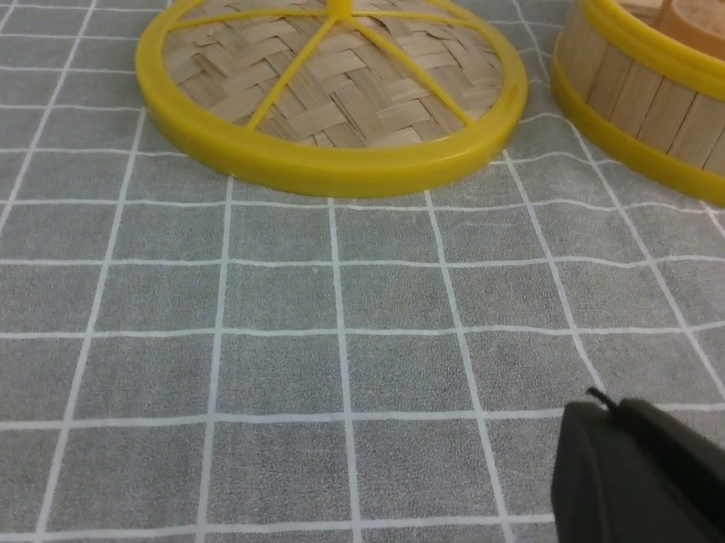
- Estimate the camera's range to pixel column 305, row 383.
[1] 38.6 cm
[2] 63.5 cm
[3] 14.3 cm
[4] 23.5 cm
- 4
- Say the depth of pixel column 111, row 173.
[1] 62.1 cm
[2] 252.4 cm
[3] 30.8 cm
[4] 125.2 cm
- 3
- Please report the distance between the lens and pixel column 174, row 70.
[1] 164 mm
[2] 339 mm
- 2
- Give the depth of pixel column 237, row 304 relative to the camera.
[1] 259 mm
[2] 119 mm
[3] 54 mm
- 1
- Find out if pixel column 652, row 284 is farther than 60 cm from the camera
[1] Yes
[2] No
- 2
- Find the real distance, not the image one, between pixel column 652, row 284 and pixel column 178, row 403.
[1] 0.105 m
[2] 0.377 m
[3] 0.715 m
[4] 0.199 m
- 4
